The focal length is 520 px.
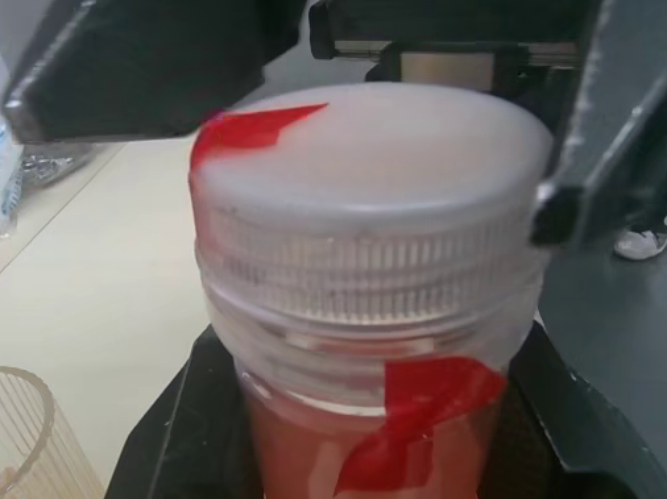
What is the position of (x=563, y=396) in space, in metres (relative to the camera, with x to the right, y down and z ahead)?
(0.026, 0.017, 0.060)

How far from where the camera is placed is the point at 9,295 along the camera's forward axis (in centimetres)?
36.3

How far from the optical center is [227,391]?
61 millimetres

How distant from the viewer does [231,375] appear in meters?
0.06

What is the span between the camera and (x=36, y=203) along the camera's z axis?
480mm

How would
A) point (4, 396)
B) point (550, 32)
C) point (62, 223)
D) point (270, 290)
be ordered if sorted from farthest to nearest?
point (62, 223) > point (4, 396) > point (550, 32) > point (270, 290)

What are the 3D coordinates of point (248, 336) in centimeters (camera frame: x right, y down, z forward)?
(-0.9, 0.9, 5.5)

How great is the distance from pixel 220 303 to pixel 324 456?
0.068 feet

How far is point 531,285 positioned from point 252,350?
31 millimetres

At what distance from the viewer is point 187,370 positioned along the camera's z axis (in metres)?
0.06

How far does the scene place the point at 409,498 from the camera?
60 mm

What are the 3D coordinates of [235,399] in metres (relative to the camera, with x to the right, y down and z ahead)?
(-0.012, 0.018, 0.060)

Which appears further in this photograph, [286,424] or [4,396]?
[4,396]

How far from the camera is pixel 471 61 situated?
96 millimetres

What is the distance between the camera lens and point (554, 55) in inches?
3.49

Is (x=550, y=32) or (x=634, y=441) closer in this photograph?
(x=634, y=441)

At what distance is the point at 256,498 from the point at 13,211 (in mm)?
480

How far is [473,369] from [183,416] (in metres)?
0.03

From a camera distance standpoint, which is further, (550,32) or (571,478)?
(550,32)

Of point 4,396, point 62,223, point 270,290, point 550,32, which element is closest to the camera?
point 270,290

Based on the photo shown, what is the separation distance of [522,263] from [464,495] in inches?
1.25

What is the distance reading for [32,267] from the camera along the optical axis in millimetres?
391
